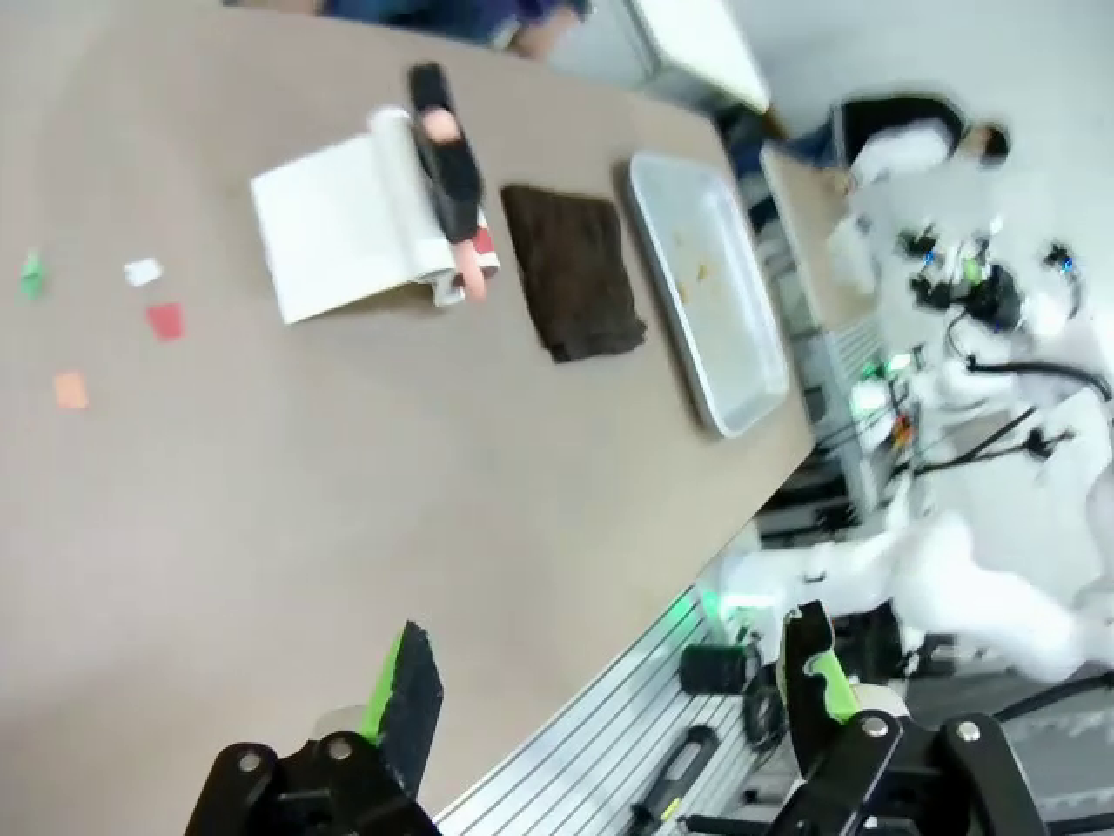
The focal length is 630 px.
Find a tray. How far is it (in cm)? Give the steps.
Location: (690, 218)
Edge pixels: (670, 157), (756, 422)
Span in pixels = √((756 − 670)² + (422 − 157)²) = 279 px
Real span ≈ 37.3 cm
Distance from the camera = focal length × real span ÷ span in pixels = 630 × 37.3 ÷ 279 = 84.2 cm
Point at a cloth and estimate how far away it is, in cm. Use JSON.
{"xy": [566, 239], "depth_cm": 59.3}
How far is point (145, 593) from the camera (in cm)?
27.2
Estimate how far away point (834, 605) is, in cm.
86.1
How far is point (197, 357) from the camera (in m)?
0.321
